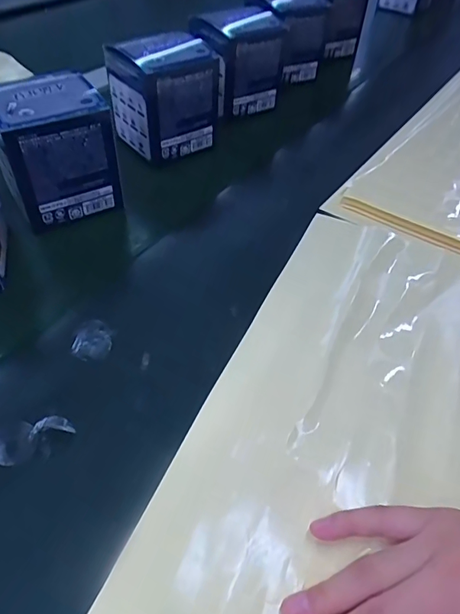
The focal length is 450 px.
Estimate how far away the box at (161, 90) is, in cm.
44.6
